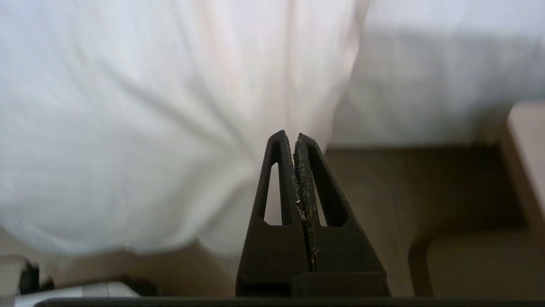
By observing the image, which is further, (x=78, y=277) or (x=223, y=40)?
(x=78, y=277)

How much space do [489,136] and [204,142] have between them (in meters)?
0.432

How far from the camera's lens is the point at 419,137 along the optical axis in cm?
39.7

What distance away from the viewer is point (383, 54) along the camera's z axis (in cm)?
25.1

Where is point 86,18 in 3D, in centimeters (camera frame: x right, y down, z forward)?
(-11.7, -8.5, 17.2)

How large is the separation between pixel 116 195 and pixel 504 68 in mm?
389

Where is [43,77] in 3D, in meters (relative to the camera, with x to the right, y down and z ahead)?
(-0.151, -0.050, 0.180)

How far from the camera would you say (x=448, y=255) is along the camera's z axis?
0.573 meters

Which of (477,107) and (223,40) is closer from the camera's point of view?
(223,40)

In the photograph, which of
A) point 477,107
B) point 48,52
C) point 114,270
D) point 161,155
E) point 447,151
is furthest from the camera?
point 447,151

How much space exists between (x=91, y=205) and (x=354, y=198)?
0.626m

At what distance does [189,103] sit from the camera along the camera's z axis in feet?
0.635

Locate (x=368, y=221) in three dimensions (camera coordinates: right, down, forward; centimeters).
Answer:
(25.2, 17.8, 73.1)

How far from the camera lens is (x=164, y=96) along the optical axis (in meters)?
0.190

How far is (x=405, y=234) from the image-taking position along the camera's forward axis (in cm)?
72.7

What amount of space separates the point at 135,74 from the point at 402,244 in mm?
749

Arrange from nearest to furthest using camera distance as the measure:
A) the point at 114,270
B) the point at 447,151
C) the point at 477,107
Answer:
the point at 477,107 → the point at 114,270 → the point at 447,151

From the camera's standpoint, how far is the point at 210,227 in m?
0.299

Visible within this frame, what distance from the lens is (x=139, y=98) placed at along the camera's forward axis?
19.1 cm

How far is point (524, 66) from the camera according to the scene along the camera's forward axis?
267 mm

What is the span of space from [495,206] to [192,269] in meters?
0.810

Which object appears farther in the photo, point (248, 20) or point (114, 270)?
point (114, 270)

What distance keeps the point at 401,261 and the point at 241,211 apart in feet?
2.015
